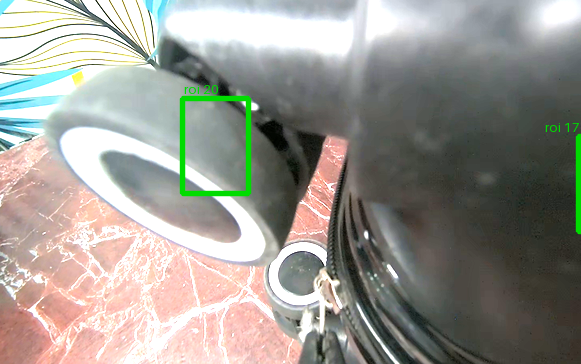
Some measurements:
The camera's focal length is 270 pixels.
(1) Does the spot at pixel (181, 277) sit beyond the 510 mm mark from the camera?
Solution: no
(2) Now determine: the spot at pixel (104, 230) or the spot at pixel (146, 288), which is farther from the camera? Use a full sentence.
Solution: Checking the spot at pixel (104, 230) against the spot at pixel (146, 288), the farther from the camera turns out to be the spot at pixel (104, 230).
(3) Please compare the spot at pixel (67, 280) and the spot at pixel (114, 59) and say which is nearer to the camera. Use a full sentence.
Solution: From the camera's viewpoint, the closer of the spot at pixel (67, 280) and the spot at pixel (114, 59) is the spot at pixel (67, 280).
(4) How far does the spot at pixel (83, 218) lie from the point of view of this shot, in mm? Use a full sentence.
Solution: The spot at pixel (83, 218) is at a depth of 332 mm.
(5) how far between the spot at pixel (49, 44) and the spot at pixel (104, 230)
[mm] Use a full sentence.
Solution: The spot at pixel (49, 44) and the spot at pixel (104, 230) are 347 mm apart.
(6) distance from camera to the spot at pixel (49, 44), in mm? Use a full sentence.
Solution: The spot at pixel (49, 44) sits 478 mm from the camera.
